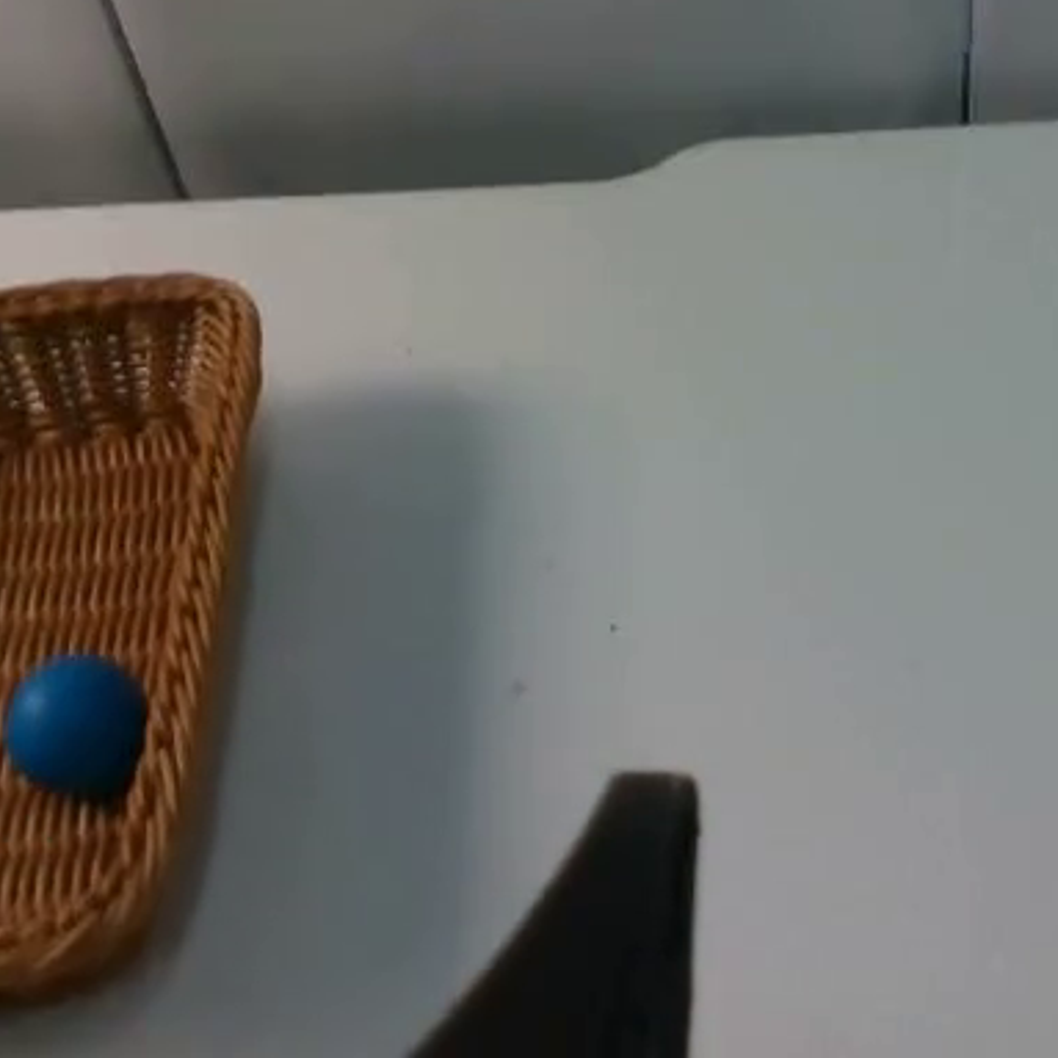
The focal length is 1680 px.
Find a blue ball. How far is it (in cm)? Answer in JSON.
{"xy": [75, 719], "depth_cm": 53.5}
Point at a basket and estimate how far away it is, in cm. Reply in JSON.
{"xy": [62, 421], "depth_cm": 68.0}
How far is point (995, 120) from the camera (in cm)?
85.7
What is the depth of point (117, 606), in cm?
61.6
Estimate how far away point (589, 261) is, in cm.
76.9
